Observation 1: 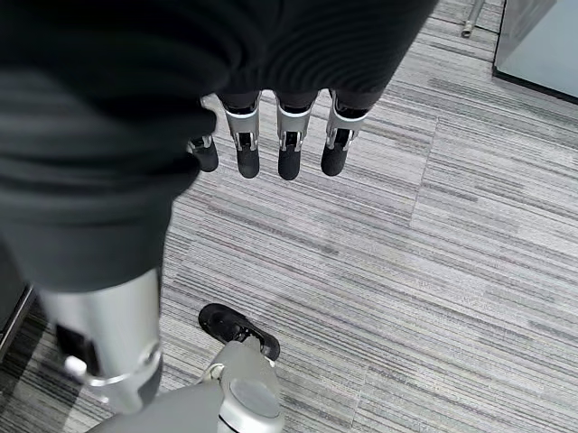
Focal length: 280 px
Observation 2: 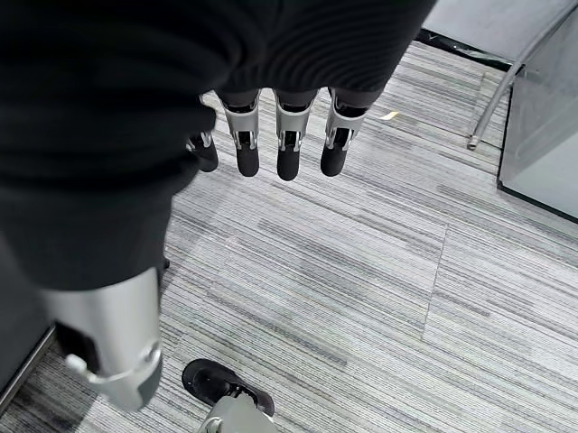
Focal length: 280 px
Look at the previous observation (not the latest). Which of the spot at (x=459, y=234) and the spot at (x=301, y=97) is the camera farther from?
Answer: The spot at (x=459, y=234).
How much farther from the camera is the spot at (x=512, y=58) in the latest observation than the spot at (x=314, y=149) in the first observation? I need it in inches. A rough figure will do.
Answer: 9 in.
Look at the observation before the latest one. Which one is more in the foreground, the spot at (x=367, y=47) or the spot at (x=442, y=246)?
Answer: The spot at (x=367, y=47).
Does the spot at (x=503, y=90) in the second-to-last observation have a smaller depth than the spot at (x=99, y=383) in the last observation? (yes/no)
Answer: No.
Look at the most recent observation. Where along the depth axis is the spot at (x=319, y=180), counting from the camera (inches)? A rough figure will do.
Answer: About 30 in.
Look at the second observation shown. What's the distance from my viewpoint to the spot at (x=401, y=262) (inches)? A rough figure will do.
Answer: About 26 in.
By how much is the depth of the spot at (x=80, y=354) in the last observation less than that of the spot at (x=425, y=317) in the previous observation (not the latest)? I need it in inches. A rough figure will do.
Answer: 21 in.
